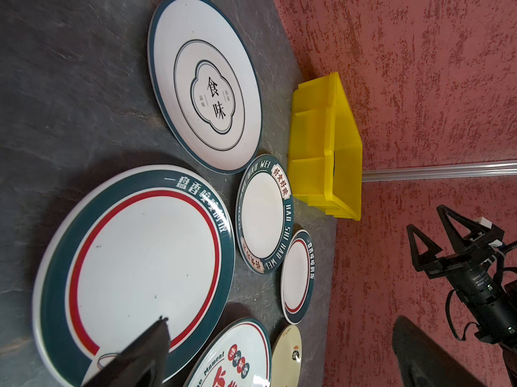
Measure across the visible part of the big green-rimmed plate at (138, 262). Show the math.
Physical size ~ 17.9 cm
Edge pixels: (34, 285), (233, 264)
Size in pixels = sqrt((233 - 34)**2 + (285 - 264)**2) = 200 px
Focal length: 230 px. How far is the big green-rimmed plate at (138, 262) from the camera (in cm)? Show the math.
Depth = focal length * physical size / size in pixels = 230 * 17.9 / 200 = 20.6 cm
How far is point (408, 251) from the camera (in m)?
0.789
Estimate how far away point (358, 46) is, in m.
0.501
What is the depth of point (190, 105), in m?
0.247
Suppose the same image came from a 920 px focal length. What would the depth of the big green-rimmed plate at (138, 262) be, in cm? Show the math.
Depth = focal length * physical size / size in pixels = 920 * 17.9 / 200 = 82.3 cm
